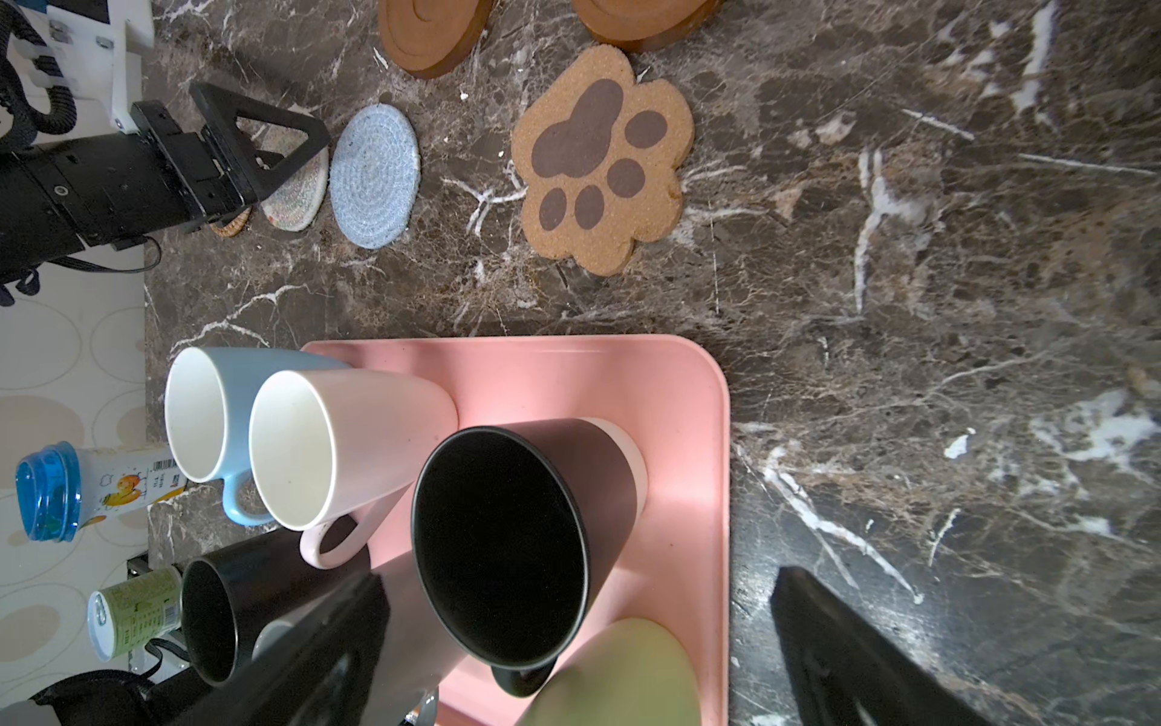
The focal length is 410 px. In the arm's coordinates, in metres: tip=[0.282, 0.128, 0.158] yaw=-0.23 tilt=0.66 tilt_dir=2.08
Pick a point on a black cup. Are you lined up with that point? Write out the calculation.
Black cup: pixel (502, 533)
Where the gripper would land, going straight down: (697, 460)
Error right in the picture ≈ -0.092 m
Error up in the picture ≈ -0.036 m
Picture right, in the arm's axes = (cos(yaw), sin(yaw)) = (cos(-0.23), sin(-0.23)) = (0.974, -0.228)
Picture up, in the arm's axes = (-sin(yaw), cos(yaw)) = (0.228, 0.974)
Move = error right × picture right + error up × picture up = -0.092 × (0.974, -0.228) + (-0.036) × (0.228, 0.974) = (-0.098, -0.014) m
Goal = tip + move = (0.282, 0.128) + (-0.098, -0.014) = (0.184, 0.114) m
Length of the move = √((-0.098)² + (-0.014)²) = 0.099 m
Lined up (within 0.02 m)? 0.099 ≥ 0.02, so no
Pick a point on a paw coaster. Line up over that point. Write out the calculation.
Paw coaster: pixel (602, 140)
Where the gripper would land, going straight down: (697, 460)
Error right in the picture ≈ -0.053 m
Error up in the picture ≈ 0.174 m
Picture right, in the arm's axes = (cos(yaw), sin(yaw)) = (cos(-0.23), sin(-0.23)) = (0.974, -0.228)
Picture up, in the arm's axes = (-sin(yaw), cos(yaw)) = (0.228, 0.974)
Move = error right × picture right + error up × picture up = -0.053 × (0.974, -0.228) + 0.174 × (0.228, 0.974) = (-0.012, 0.182) m
Goal = tip + move = (0.282, 0.128) + (-0.012, 0.182) = (0.270, 0.310) m
Length of the move = √((-0.012)² + 0.182²) = 0.182 m
Already lined up (within 0.02 m)? 0.182 ≥ 0.02, so no
